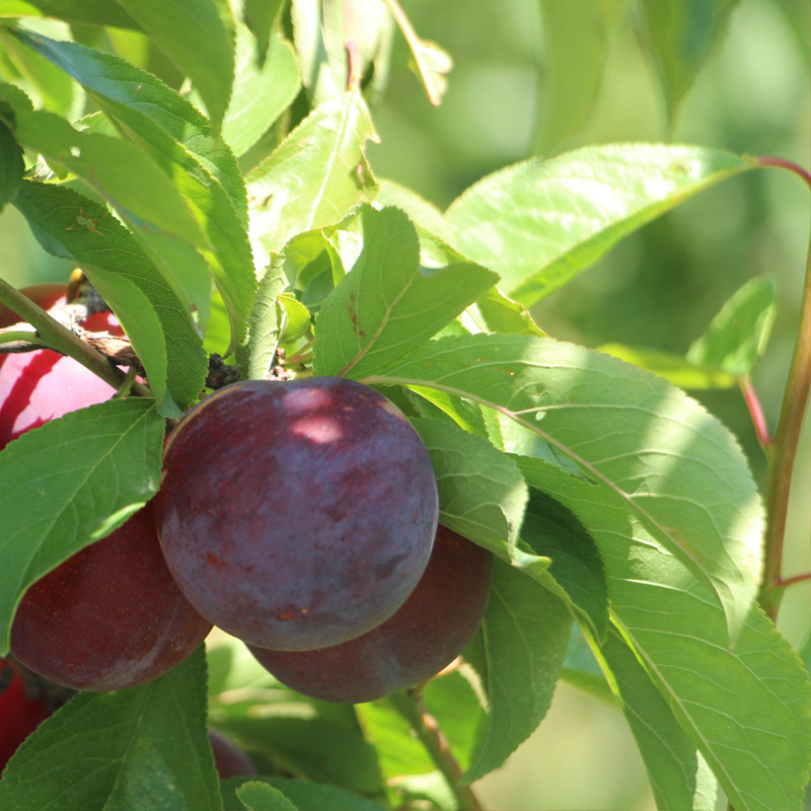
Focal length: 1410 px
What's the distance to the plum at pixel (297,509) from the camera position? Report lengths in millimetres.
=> ~275 mm
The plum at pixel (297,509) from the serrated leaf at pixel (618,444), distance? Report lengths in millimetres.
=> ~69 mm
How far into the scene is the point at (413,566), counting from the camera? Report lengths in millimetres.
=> ~285 mm
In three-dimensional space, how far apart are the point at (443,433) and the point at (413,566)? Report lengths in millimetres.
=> ~32 mm
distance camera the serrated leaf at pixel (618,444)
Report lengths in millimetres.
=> ~295 mm
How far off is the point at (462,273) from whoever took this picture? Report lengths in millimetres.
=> ~284 mm
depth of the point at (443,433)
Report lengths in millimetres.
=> ~302 mm
